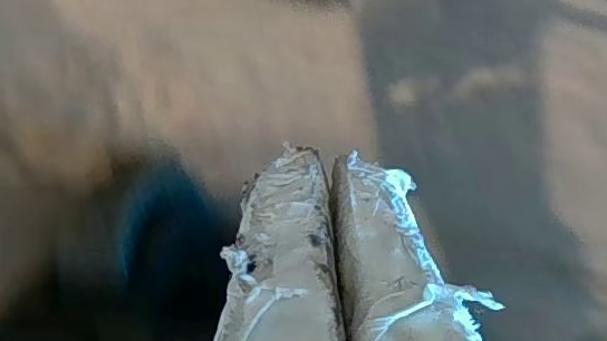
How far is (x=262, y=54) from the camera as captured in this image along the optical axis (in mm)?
489

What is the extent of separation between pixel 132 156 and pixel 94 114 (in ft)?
0.154

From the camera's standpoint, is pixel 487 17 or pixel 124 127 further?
pixel 124 127

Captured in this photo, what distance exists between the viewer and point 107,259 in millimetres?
481

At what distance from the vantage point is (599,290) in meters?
0.553

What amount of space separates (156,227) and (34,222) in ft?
0.808

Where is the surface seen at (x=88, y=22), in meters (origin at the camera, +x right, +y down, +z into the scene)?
(-0.153, -0.104, 0.511)

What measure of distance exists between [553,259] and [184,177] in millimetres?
285

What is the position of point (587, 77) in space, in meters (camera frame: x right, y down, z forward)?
(0.167, -0.054, 0.439)

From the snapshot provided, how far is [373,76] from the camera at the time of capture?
0.478 metres

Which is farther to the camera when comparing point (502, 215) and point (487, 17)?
point (502, 215)

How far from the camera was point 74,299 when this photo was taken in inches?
18.98

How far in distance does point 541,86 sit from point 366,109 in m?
0.113

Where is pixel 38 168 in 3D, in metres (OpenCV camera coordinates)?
(-0.239, -0.001, 0.638)

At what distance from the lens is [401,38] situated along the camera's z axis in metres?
0.454

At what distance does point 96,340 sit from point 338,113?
22.1 cm

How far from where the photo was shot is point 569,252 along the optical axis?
1.760 ft

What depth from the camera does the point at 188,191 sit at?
0.551m

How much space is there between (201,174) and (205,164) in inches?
0.52

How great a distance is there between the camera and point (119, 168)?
60.7 centimetres
